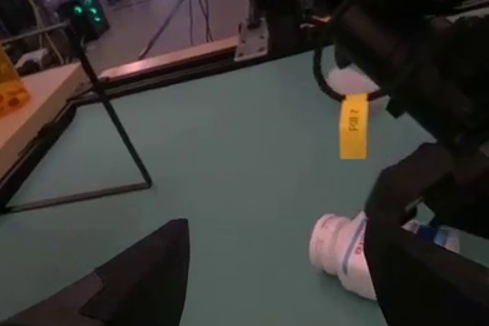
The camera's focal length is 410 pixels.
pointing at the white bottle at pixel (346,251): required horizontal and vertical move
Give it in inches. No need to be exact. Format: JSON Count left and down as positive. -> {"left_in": -2, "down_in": 3}
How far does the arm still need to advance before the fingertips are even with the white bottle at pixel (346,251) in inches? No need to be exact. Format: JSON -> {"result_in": 5}
